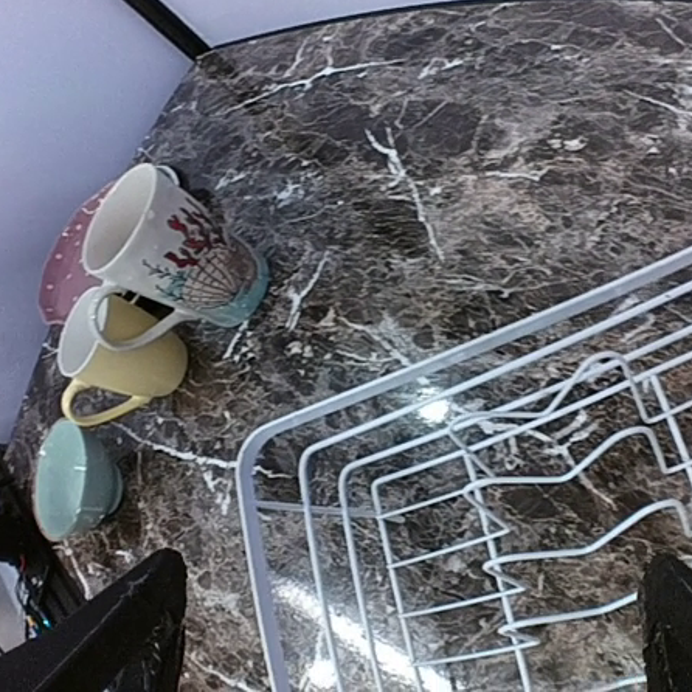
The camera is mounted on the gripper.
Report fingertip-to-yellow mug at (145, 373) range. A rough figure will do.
392mm
